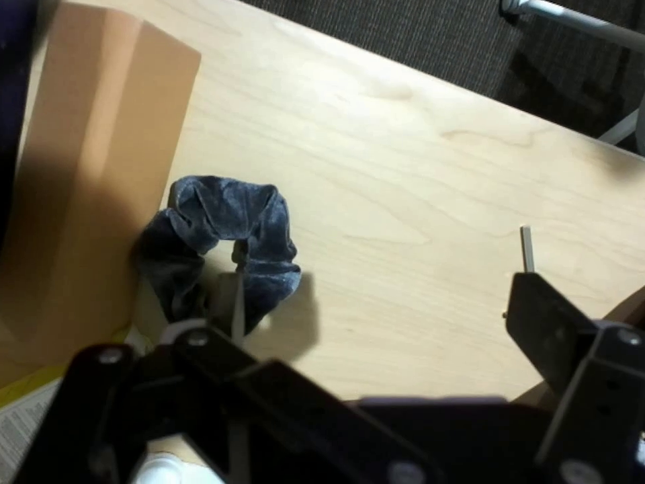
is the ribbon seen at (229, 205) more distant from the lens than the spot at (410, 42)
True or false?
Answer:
false
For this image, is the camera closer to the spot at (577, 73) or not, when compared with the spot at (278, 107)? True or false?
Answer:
false
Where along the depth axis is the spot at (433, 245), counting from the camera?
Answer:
It's about 31.1 cm away.
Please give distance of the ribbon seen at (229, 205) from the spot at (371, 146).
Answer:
About 9.1 cm apart.
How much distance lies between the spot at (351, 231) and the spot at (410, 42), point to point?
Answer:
About 84.2 cm, straight-line.
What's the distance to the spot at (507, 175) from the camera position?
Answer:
The spot at (507, 175) sits about 30.8 cm away.
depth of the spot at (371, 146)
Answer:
That's 28.8 cm.
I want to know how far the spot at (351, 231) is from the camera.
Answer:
Depth: 29.9 cm.
